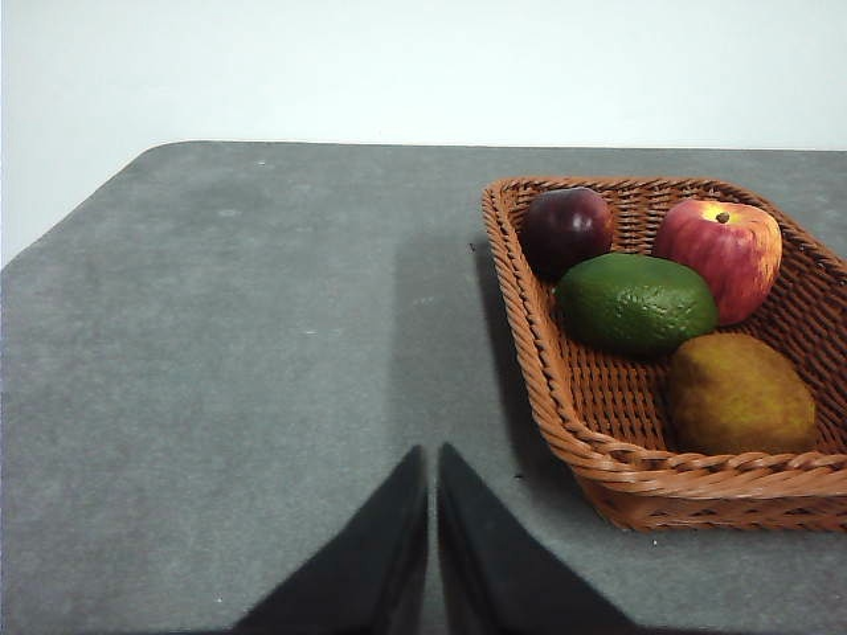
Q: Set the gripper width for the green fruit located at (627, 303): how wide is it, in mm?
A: 57 mm.
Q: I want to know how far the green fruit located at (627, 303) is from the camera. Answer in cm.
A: 31.8 cm.
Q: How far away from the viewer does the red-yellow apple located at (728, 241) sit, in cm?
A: 33.5 cm.
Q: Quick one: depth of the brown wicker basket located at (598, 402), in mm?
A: 309 mm.
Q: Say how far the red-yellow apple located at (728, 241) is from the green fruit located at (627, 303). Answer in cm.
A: 7.2 cm.
